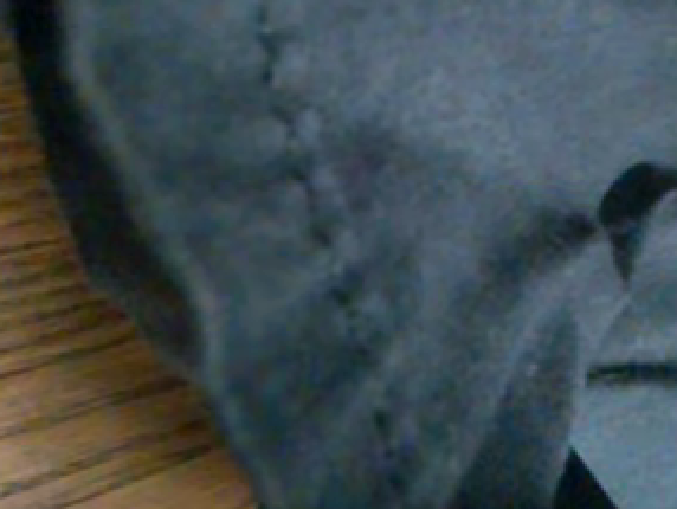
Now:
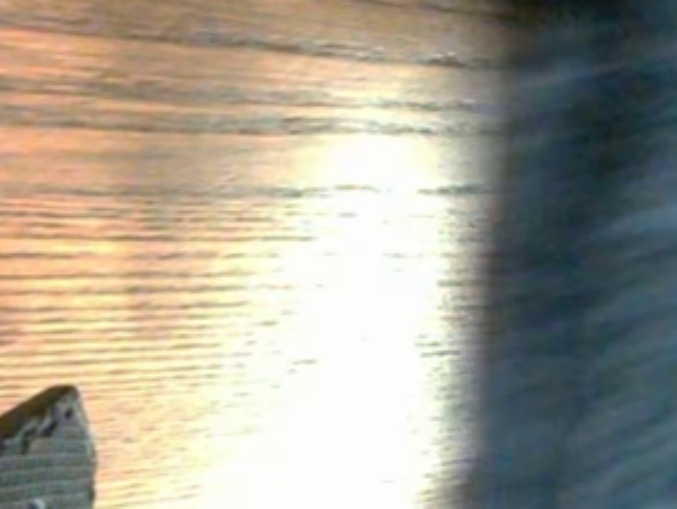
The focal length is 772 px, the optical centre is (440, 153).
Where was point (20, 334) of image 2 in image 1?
out of view
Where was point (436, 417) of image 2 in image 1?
out of view
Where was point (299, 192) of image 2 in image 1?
out of view
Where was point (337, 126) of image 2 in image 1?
out of view
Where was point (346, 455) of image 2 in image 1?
out of view
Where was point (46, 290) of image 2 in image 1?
out of view
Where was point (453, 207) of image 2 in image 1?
out of view
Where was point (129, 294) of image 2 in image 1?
out of view
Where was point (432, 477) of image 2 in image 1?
out of view
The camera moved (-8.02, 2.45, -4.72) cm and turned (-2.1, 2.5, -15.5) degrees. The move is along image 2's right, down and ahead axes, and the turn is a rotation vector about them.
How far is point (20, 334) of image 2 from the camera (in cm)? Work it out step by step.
Match in image 1: out of view, so can't triangulate
Estimated depth ≈ 10.0 cm
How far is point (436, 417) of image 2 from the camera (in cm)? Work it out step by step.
Match in image 1: out of view, so can't triangulate
Estimated depth ≈ 14.0 cm
